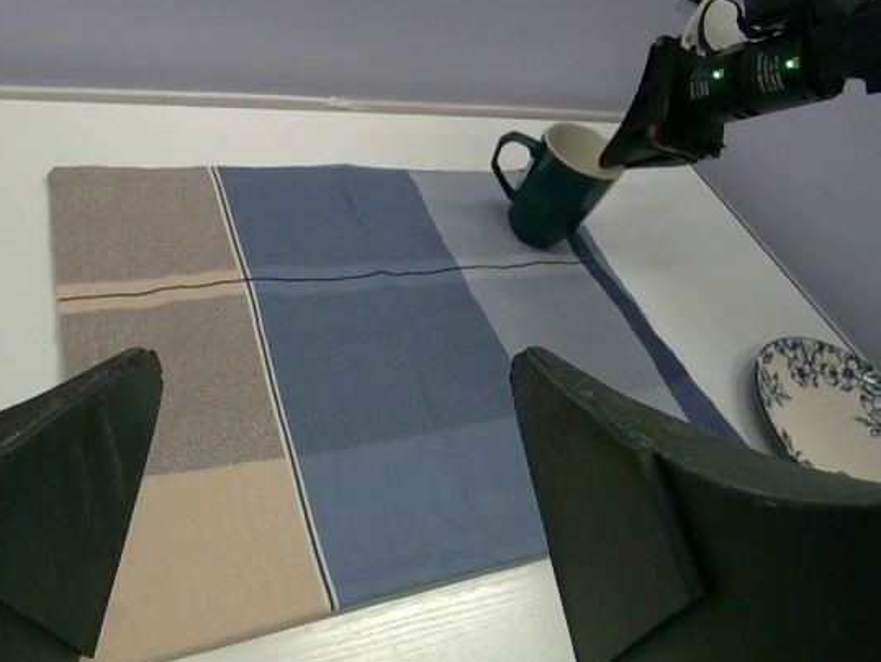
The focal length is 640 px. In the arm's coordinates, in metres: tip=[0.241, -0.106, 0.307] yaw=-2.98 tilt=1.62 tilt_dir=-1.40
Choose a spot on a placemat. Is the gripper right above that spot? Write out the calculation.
Placemat: pixel (336, 315)
Going straight down, the gripper lands at: (220, 657)
Gap right in the image ≈ 0.059 m
Gap up in the image ≈ 0.258 m
Image right, in the arm's axes = (cos(yaw), sin(yaw)) = (cos(-2.98), sin(-2.98)) = (-0.987, -0.161)
Image up, in the arm's axes = (-sin(yaw), cos(yaw)) = (0.161, -0.987)
Move = gap right × image right + gap up × image up = 0.059 × (-0.987, -0.161) + 0.258 × (0.161, -0.987) = (-0.017, -0.264) m
New position = tip + move = (0.241, -0.106) + (-0.017, -0.264) = (0.224, -0.370) m
Distance to move = √((-0.017)² + (-0.264)²) = 0.265 m
Lined up (within 0.02 m)? 0.265 ≥ 0.02, so no
